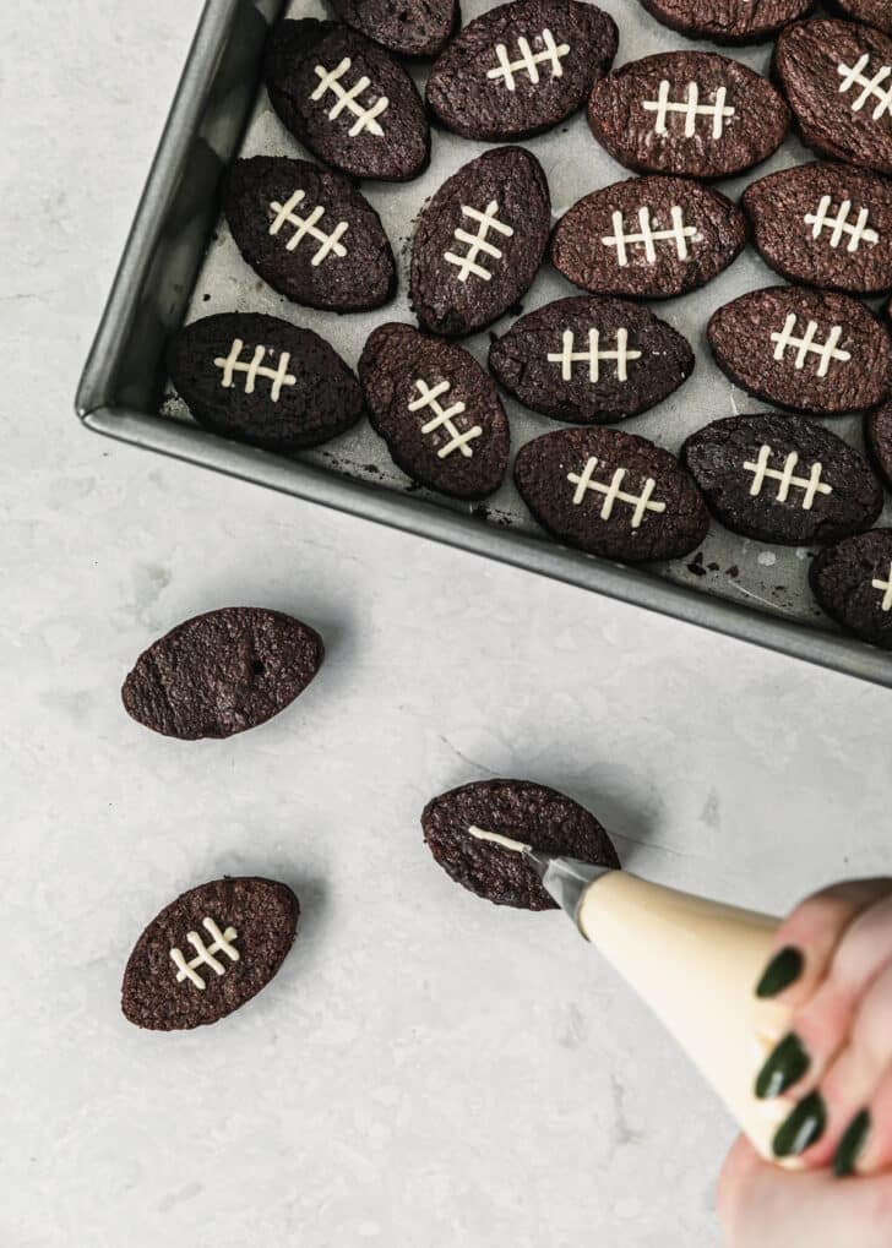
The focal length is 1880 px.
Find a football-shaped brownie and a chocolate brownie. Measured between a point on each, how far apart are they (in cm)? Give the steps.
Football-shaped brownie: at (689, 115), depth ≈ 63.3 cm
Chocolate brownie: at (592, 359), depth ≈ 62.4 cm
Difference across the image ≈ 9.0 cm
Depth difference = 63.3 − 62.4 = 0.9 cm
Straight-line distance = √(difference across the image² + depth difference²) = √(9.0² + 0.9²) = 9.0 cm
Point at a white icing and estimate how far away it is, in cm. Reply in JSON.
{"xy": [615, 494], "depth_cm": 61.9}
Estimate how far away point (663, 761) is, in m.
0.631
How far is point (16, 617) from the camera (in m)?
0.638
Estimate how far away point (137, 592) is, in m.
0.635
